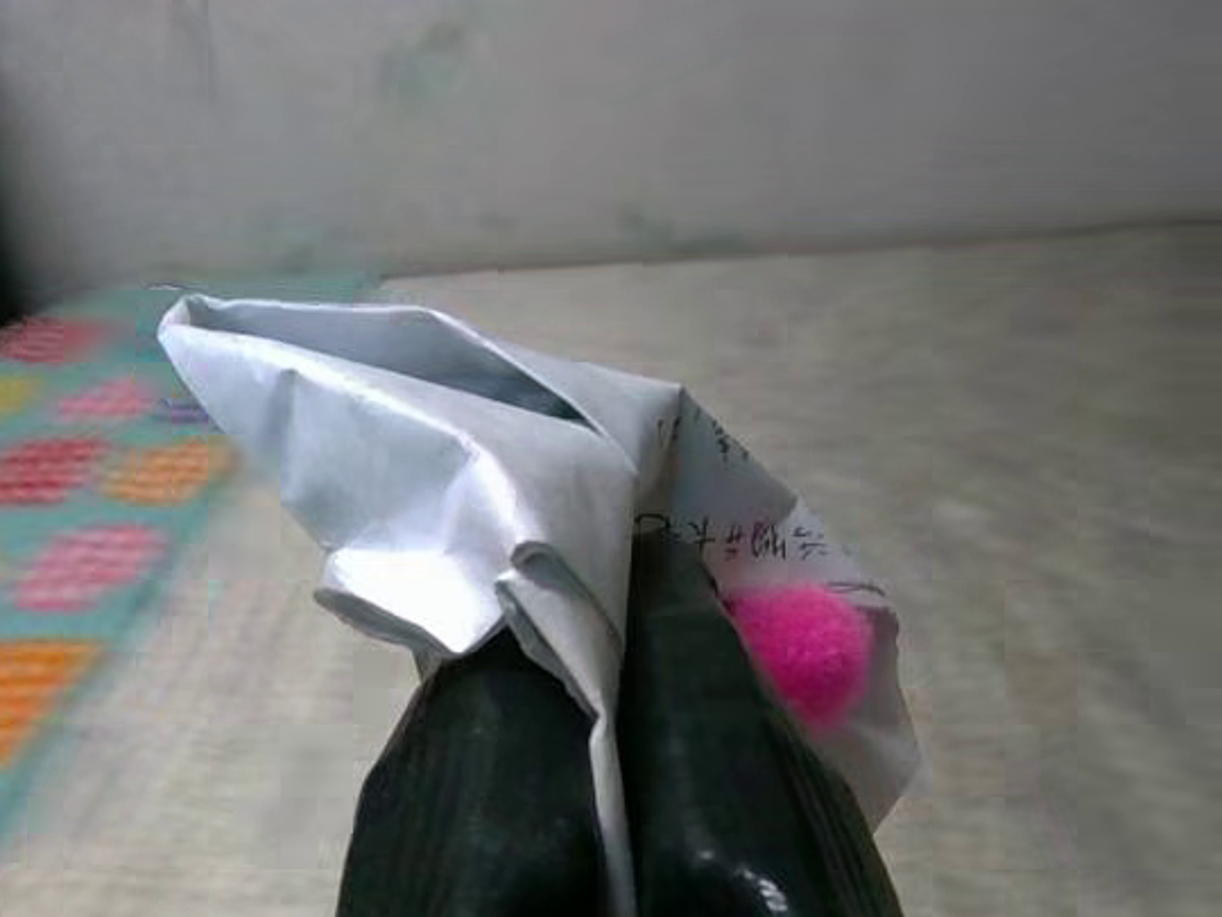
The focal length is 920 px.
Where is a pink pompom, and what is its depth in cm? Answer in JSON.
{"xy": [806, 635], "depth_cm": 10.7}
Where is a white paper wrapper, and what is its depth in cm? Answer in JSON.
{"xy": [476, 476], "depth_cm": 7.2}
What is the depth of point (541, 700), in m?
0.064
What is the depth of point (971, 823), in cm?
48.8
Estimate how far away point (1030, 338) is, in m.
0.948
